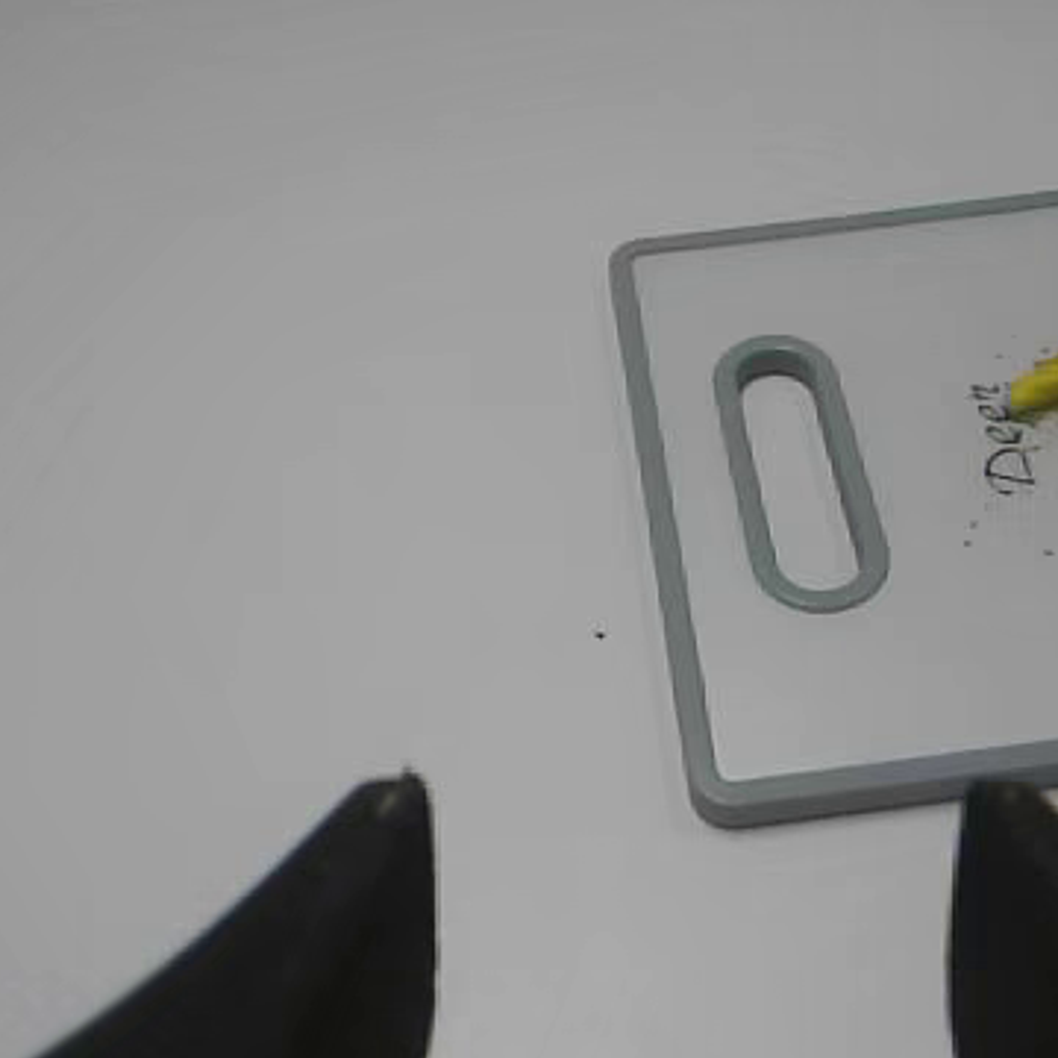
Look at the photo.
[request] If this image were split down the middle into two tiles, which tile would lack the handle, left or right?
[reply] left
[request] Should someone behind the camera, looking the same way, grab the handle with their left or right hand if they want to reach across their body?
[reply] left
